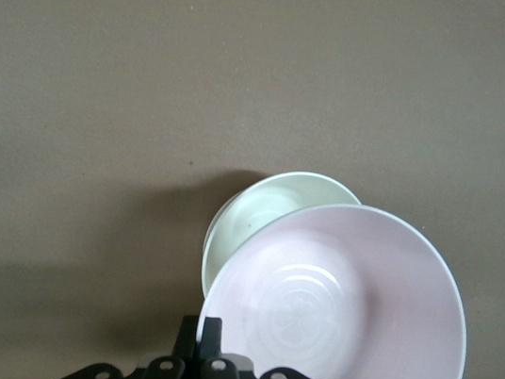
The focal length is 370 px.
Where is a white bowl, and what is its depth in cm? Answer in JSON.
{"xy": [337, 295], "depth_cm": 18.4}
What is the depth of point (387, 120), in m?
0.274
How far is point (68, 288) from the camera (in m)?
0.228
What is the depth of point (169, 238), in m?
0.241
